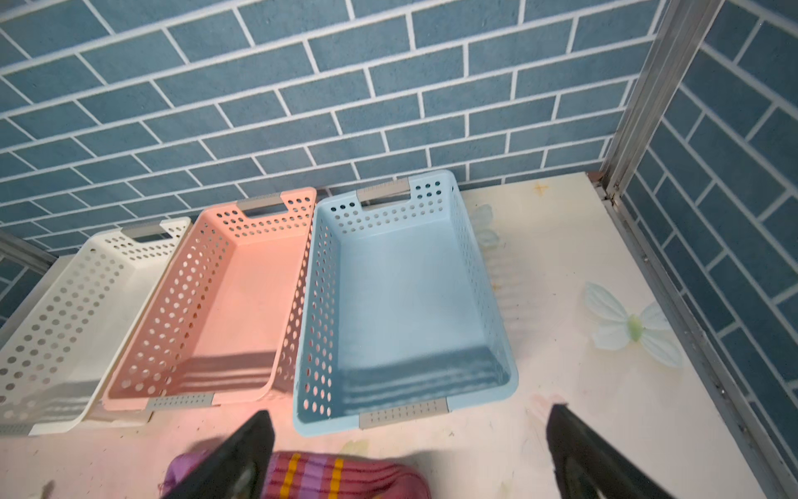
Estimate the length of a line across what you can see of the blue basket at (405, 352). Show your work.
Actual size ~ 30.0 cm
Edges: (359, 190), (410, 419)
Size in pixels = sqrt((410 - 359)**2 + (419 - 190)**2) = 235 px
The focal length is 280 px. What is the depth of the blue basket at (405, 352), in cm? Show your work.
Distance = focal length * actual size / size in pixels = 280 * 30.0 / 235 = 35.7 cm
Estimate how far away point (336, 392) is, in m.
0.349
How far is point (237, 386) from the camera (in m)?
0.378
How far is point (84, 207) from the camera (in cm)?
52.6
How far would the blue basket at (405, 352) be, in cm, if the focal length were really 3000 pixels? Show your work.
Distance = focal length * actual size / size in pixels = 3000 * 30.0 / 235 = 383.0 cm
